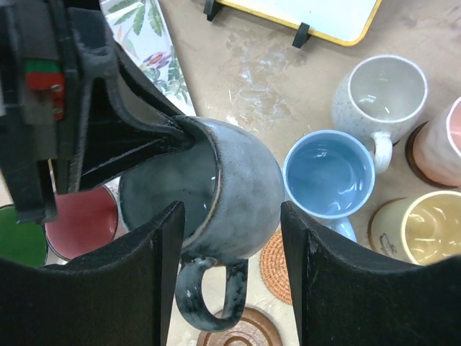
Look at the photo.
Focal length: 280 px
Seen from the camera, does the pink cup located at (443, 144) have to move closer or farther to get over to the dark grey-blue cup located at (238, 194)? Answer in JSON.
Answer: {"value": "closer"}
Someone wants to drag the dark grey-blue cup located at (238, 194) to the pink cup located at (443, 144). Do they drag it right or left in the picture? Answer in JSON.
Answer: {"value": "right"}
